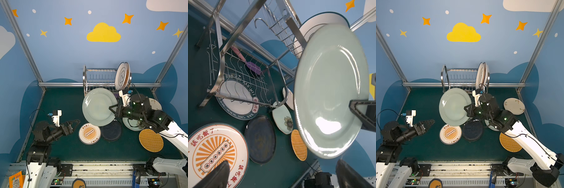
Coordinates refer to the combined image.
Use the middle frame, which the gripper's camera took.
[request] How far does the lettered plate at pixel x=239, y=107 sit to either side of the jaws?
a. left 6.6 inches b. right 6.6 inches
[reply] a. left 6.6 inches
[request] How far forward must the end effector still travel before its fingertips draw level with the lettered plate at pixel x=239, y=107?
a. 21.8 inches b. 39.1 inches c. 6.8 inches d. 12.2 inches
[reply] d. 12.2 inches
